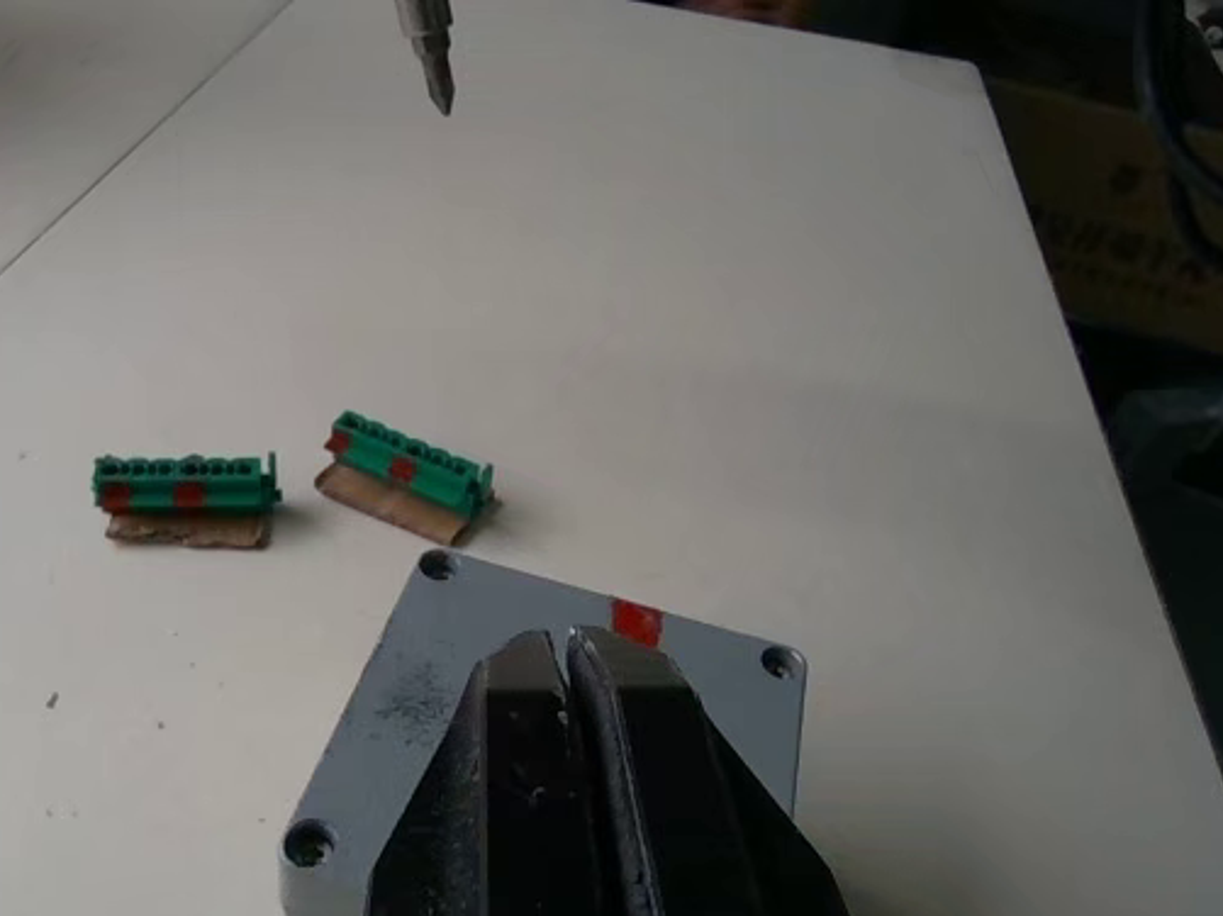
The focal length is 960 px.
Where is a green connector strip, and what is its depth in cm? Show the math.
Position in the image: (364, 444)
Opposite edges: (331, 434), (490, 496)
Size in pixels = sqrt((490 - 331)^2 + (496 - 434)^2) = 171 px
Actual size ≈ 4.8 cm
Distance = focal length * actual size / size in pixels = 960 * 4.8 / 171 = 26.9 cm
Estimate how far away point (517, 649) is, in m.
0.088
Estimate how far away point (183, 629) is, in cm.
24.1
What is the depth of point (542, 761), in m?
0.070
